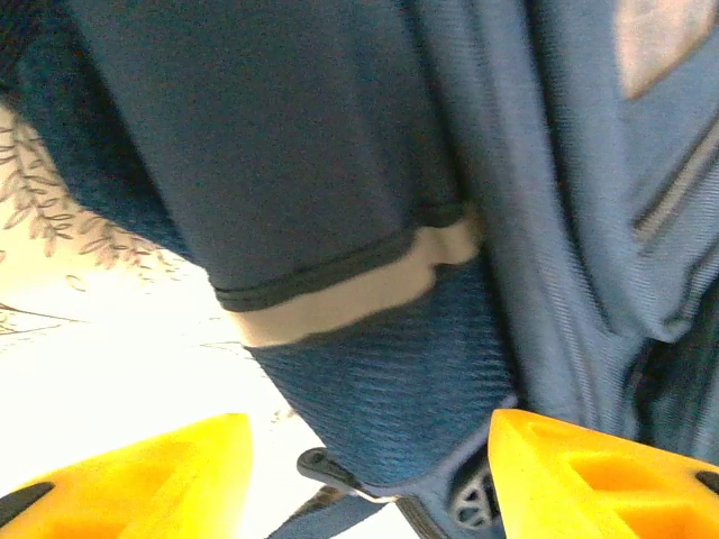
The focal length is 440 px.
Tell me the distance between point (472, 498) and point (166, 428). Give it in centimetres. Number only. 10.0
Tell me the distance between point (190, 462) and point (8, 350). Give it in centimetres. Number only. 6.6
Tell me the distance between point (681, 120) and point (353, 111). Give it in centimetres. Number only. 8.7
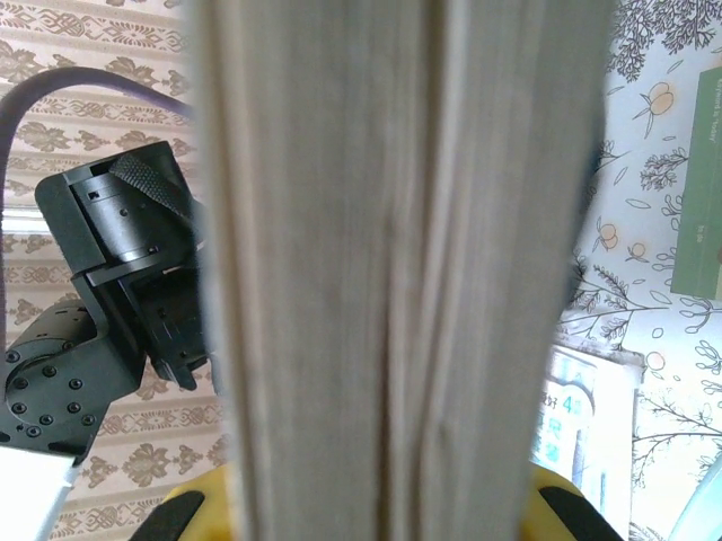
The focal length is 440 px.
Tell me the distance between point (613, 248) and point (160, 171). Give it in centimetres. Number only. 24.1
Tell me the distance between point (698, 486) and point (191, 419). Give it in centimetres. Number only. 77.5
Tell me the distance between point (87, 496) and point (93, 274). Give it in centimetres. Number only. 66.2
